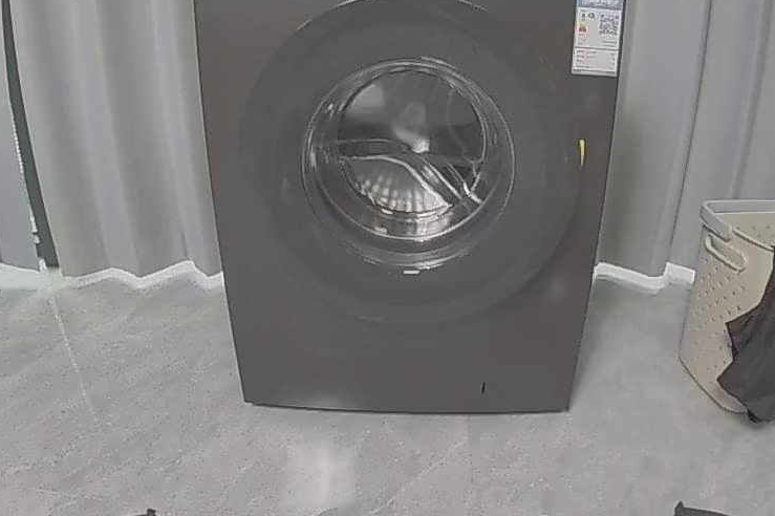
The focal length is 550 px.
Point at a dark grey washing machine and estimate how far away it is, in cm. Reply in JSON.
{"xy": [408, 60], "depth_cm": 68.9}
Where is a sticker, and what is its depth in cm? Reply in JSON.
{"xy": [597, 15], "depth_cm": 66.9}
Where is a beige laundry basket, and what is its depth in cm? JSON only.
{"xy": [744, 244], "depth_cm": 84.3}
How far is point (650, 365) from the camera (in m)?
1.083
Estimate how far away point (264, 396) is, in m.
0.937
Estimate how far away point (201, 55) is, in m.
0.707
